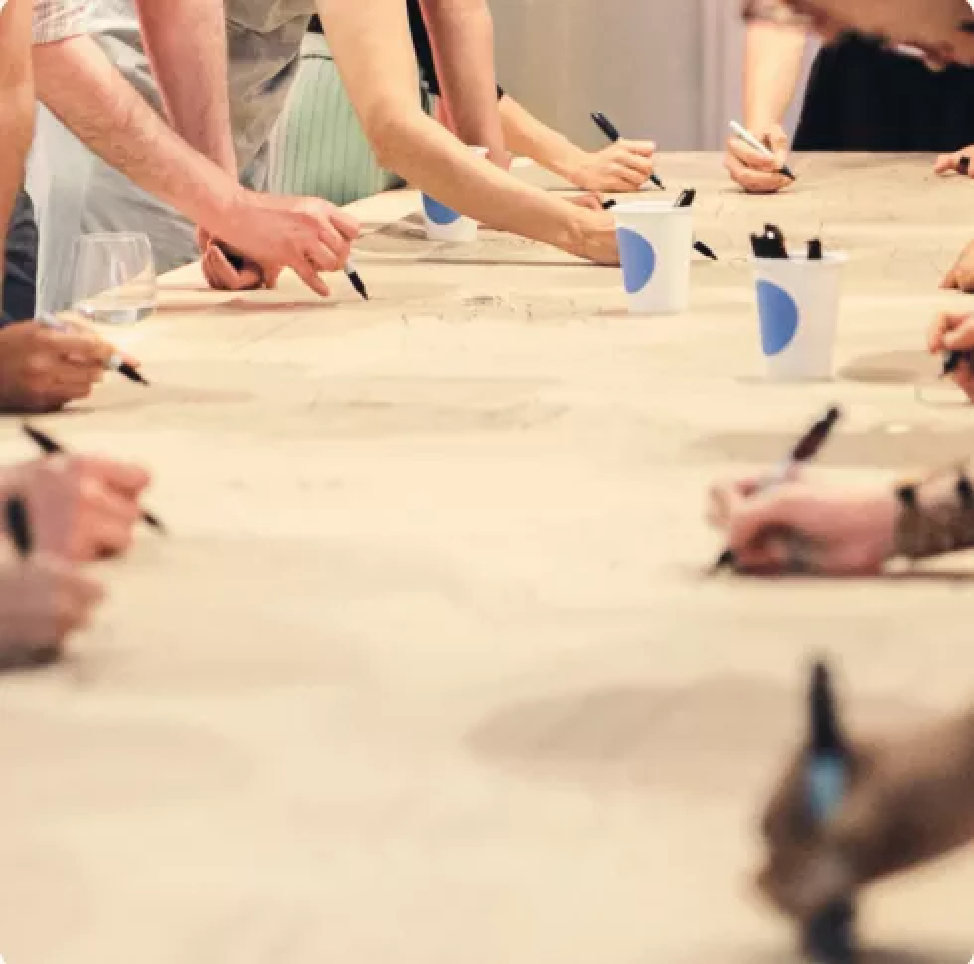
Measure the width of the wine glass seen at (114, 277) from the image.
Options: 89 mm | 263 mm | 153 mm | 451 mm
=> 89 mm
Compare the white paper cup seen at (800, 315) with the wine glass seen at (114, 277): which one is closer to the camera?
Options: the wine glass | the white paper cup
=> the white paper cup
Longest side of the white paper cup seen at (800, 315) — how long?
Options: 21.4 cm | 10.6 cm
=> 10.6 cm
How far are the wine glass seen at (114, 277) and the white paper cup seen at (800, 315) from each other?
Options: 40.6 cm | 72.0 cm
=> 72.0 cm
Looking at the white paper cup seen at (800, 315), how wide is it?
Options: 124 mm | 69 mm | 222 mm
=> 69 mm
